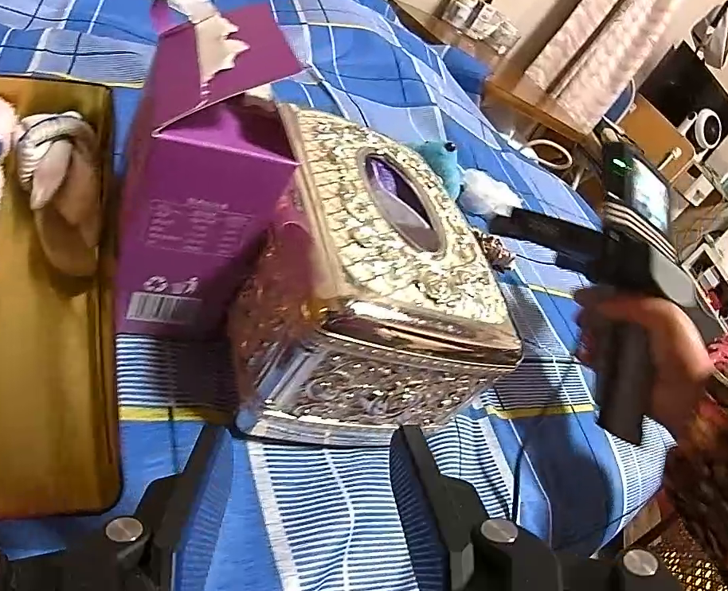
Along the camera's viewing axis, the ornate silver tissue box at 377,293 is 18.4 centimeters out.
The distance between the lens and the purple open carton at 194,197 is 17.8 centimeters.
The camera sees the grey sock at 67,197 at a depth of 21.4 centimeters.
